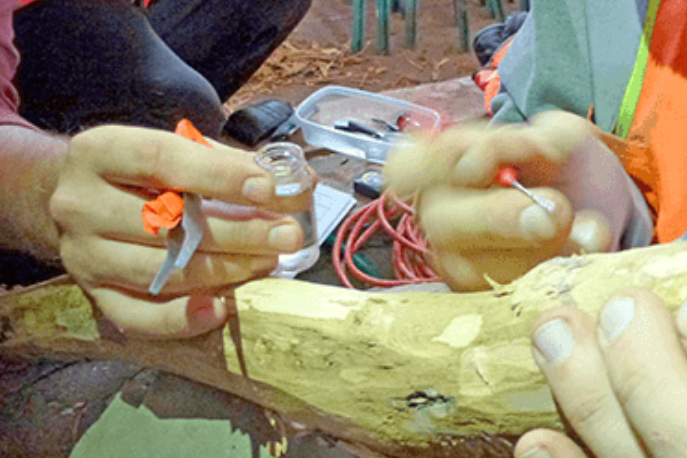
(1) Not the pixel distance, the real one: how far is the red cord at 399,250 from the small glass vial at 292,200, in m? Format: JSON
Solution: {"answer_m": 0.393}
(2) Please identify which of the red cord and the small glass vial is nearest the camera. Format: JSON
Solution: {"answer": "small glass vial"}
